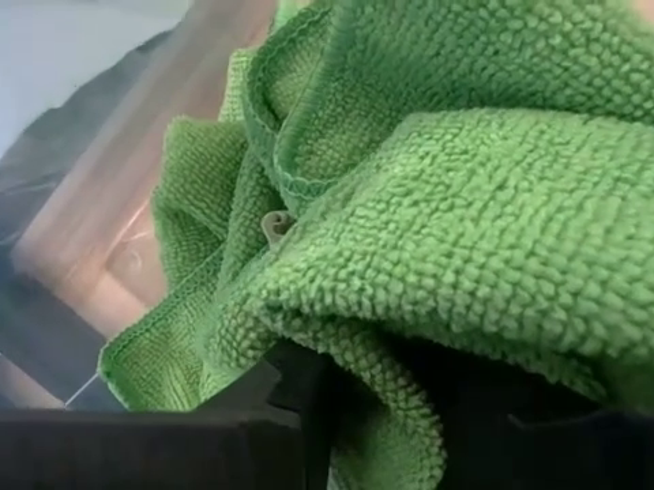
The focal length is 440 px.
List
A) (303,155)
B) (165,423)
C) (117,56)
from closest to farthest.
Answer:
1. (165,423)
2. (303,155)
3. (117,56)

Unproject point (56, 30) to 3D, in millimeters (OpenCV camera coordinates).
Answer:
(-101, -81, 168)

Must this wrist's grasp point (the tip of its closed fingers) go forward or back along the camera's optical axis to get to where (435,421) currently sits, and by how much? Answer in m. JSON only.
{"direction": "back", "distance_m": 0.037}

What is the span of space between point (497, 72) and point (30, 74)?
17.6 cm

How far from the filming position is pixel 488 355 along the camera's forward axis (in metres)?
0.066

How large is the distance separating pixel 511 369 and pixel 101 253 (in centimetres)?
16.8

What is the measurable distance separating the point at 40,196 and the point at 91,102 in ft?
0.146

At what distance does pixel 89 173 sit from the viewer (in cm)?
17.8

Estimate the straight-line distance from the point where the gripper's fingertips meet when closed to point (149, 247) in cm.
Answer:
11.2

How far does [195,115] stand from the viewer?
0.169 meters

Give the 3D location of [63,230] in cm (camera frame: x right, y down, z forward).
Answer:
(-10.8, -0.6, 18.3)

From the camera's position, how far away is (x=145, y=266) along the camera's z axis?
18.1 cm

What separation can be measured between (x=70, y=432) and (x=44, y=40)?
0.185 m

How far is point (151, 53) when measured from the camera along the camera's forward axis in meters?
0.167

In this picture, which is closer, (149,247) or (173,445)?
(173,445)

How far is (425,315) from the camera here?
0.062 m

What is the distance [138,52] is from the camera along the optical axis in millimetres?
167

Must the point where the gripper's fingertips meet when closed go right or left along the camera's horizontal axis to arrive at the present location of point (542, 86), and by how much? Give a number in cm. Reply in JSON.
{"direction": "right", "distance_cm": 2.4}

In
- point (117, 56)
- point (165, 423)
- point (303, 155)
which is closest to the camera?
point (165, 423)

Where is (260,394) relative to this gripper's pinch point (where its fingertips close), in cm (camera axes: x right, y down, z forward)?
(-2.3, 0.1, -4.7)

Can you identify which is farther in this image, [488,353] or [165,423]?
[488,353]

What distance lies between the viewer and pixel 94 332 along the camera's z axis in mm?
187

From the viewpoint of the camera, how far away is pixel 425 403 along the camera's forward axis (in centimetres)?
7.3

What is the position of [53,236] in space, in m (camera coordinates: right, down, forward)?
(-0.112, -0.004, 0.184)

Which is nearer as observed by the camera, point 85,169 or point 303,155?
point 303,155

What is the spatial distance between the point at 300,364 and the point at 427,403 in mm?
22

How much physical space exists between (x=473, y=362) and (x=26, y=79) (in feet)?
0.629
